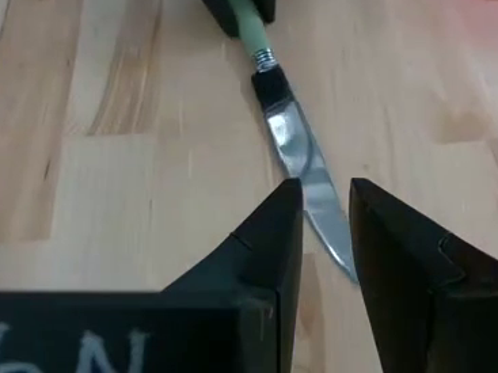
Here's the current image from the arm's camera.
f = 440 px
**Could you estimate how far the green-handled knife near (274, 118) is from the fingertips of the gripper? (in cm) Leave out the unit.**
11.2

